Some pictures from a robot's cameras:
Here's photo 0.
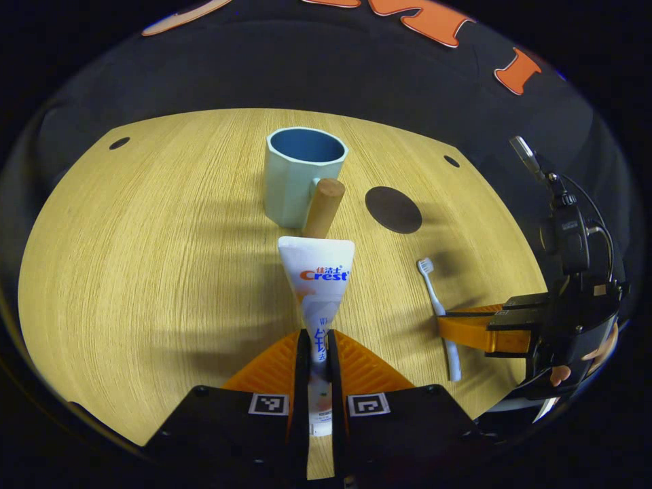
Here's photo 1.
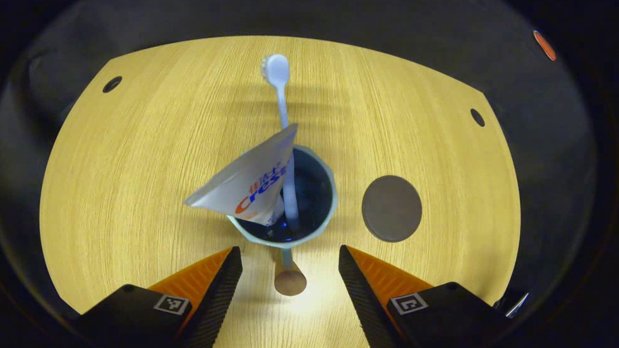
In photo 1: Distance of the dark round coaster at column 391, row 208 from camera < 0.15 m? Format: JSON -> {"value": false}
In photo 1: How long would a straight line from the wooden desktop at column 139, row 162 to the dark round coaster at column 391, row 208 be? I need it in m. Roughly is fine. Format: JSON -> {"value_m": 0.36}
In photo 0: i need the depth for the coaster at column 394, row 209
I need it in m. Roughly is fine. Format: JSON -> {"value_m": 0.31}
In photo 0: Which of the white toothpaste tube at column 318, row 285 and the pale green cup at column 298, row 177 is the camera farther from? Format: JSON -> {"value": "pale green cup"}
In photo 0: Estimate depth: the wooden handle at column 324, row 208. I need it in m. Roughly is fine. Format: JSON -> {"value_m": 0.18}
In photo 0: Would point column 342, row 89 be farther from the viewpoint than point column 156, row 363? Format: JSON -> {"value": true}
